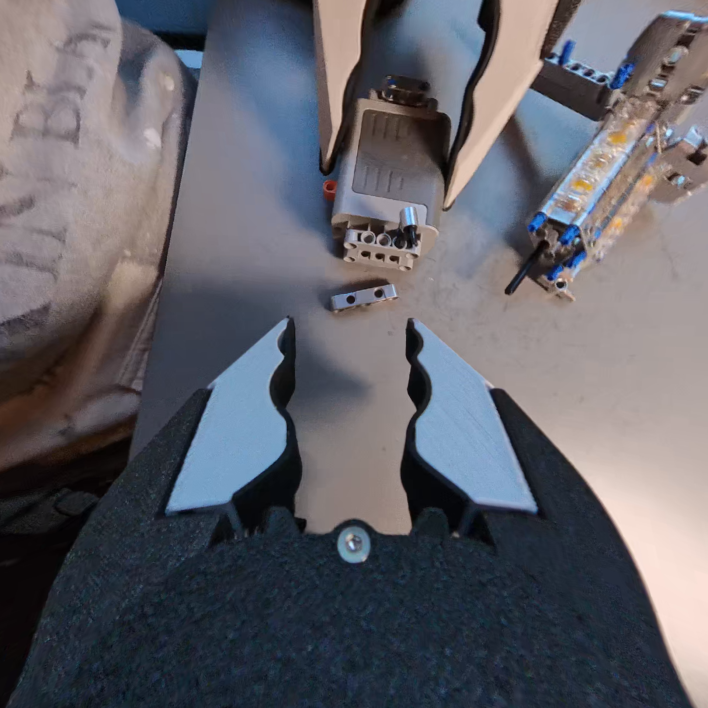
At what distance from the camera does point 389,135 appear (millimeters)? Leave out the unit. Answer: 151
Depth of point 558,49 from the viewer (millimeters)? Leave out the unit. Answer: 200
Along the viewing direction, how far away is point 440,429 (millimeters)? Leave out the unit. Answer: 79
